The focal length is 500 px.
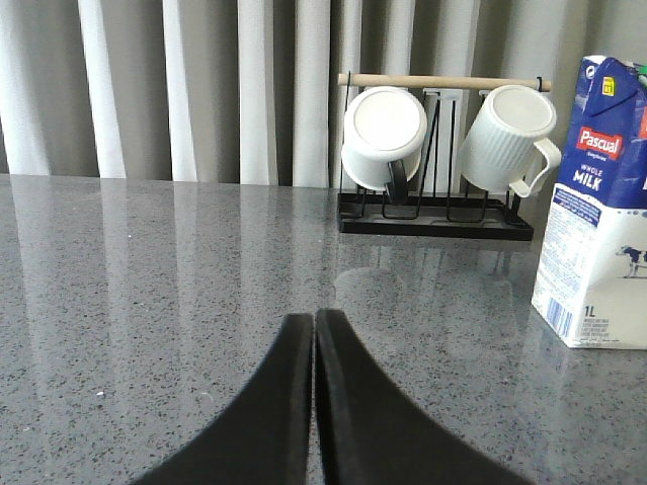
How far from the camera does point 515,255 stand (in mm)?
533

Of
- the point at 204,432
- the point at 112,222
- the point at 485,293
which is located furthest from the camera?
the point at 112,222

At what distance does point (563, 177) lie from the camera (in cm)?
37.5

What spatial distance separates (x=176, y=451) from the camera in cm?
26.6

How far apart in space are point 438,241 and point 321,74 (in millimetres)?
304

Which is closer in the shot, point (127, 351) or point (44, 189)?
point (127, 351)

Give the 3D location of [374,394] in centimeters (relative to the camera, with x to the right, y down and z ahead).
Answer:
(0.8, 2.4, 7.9)

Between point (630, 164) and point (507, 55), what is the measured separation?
46.6cm

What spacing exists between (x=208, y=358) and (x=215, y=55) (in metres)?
0.528

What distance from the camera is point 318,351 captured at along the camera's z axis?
0.333 feet

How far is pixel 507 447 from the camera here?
0.904ft

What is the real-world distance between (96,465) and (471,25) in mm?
653

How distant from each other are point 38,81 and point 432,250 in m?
0.632

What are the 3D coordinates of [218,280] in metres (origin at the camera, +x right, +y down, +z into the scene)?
(-0.095, 0.035, 0.451)

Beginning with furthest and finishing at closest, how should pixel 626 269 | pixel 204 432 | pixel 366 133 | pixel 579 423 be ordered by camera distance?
pixel 366 133 > pixel 626 269 > pixel 579 423 > pixel 204 432

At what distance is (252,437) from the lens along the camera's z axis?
6.9 centimetres

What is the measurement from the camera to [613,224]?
0.325 meters

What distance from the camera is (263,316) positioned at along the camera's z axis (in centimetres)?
39.4

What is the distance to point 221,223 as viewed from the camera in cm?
60.0

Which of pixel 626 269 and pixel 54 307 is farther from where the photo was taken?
pixel 54 307

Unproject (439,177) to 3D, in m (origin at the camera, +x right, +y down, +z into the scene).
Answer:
(0.162, -0.090, 0.690)

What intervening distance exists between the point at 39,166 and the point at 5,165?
72mm

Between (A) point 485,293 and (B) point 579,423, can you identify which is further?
(A) point 485,293
